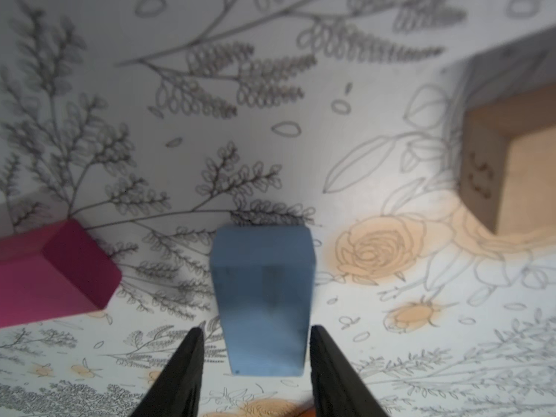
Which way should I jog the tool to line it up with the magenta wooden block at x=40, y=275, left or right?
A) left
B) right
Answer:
A) left
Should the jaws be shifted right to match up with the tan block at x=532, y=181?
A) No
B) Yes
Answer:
B) Yes
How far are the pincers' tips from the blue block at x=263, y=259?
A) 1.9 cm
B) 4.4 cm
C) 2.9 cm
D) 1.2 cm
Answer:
B) 4.4 cm
